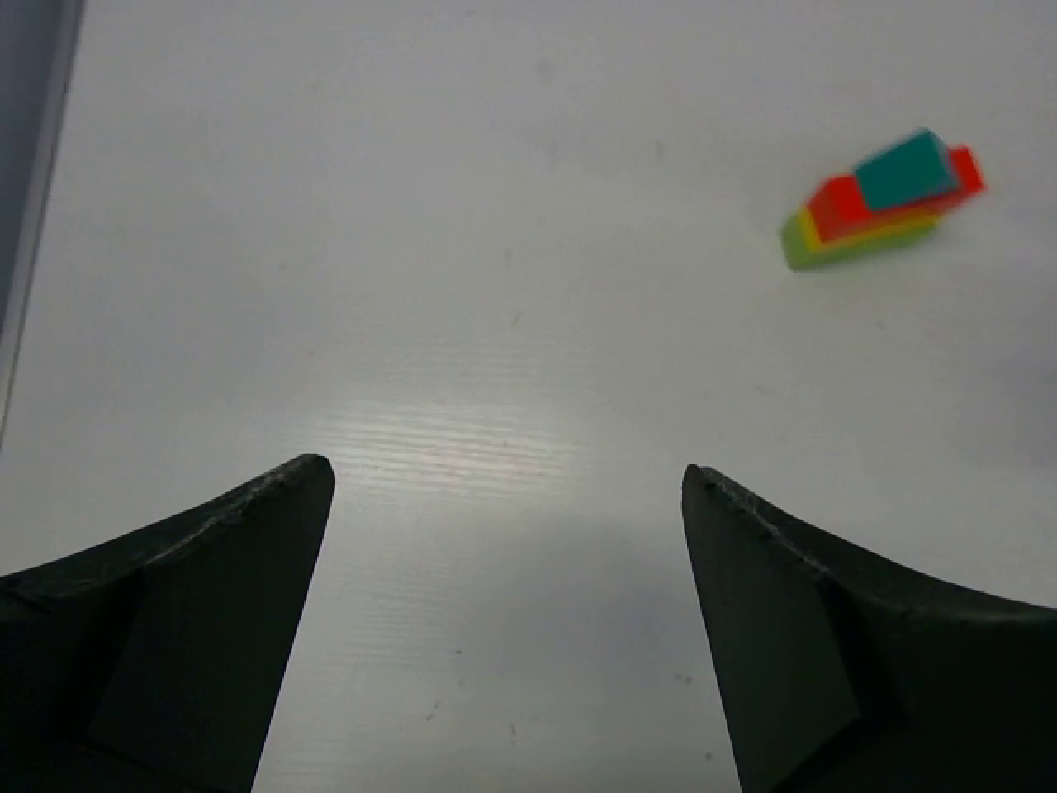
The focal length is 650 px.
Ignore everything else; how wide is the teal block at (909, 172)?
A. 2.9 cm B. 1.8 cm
A
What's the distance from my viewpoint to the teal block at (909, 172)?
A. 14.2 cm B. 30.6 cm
B
